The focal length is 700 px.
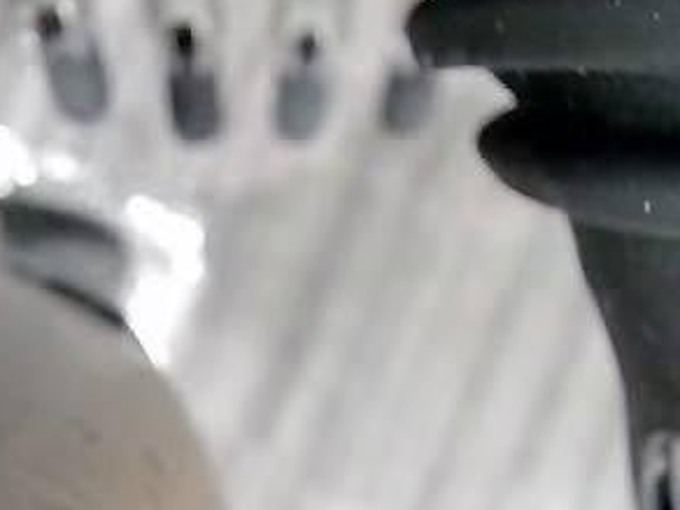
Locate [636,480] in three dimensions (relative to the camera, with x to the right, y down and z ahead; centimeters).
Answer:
(2.7, 2.1, 7.1)

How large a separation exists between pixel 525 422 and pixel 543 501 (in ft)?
0.287

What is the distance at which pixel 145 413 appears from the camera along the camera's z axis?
4.88 inches

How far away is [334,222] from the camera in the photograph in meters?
0.601

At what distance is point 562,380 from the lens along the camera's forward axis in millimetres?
709

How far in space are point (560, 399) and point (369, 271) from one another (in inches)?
9.36

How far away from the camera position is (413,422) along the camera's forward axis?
2.150 feet

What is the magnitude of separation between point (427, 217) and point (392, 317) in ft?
0.302

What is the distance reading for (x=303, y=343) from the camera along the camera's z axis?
0.605 meters

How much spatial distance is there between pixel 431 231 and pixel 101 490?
1.817 feet

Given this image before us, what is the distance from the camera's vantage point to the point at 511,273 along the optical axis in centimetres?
67.1

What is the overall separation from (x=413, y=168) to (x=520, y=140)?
22.12 inches

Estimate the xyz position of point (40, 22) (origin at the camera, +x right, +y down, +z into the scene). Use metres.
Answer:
(-0.055, -0.043, 0.124)

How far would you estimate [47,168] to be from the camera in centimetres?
51.2

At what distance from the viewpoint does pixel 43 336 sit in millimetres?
125

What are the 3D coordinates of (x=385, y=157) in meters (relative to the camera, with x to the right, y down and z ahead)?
(0.037, -0.082, 0.609)

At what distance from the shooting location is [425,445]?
0.664m
